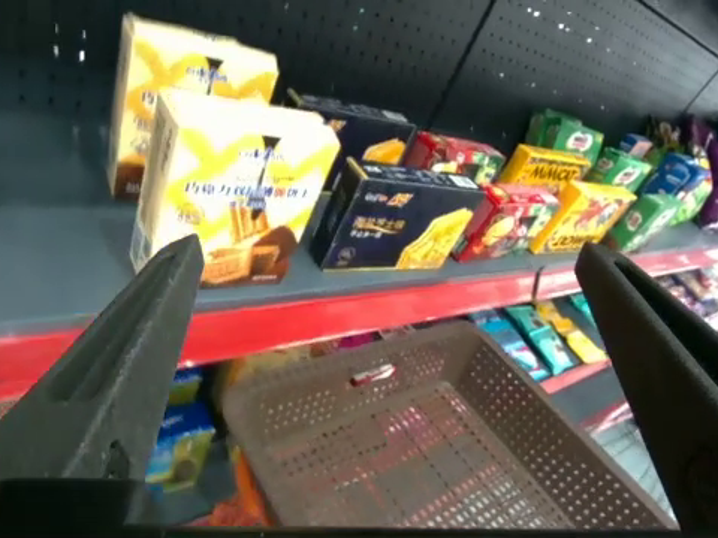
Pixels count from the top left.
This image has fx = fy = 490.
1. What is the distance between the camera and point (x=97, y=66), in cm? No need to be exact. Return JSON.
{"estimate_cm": 47}
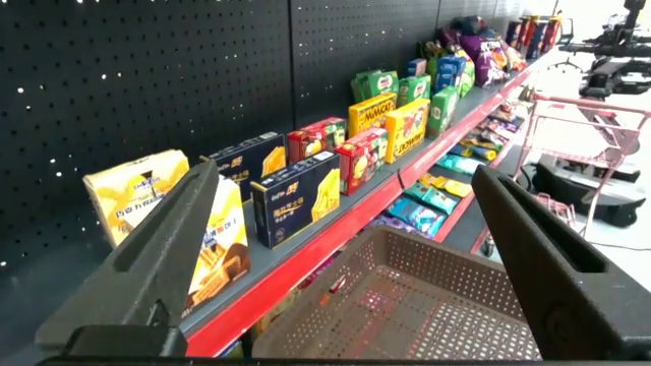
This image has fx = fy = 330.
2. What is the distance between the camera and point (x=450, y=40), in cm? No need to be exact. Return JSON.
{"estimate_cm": 124}
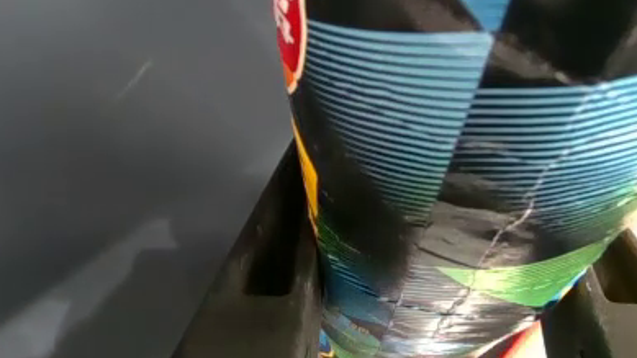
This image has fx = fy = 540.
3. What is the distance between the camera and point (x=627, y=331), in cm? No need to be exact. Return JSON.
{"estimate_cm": 7}
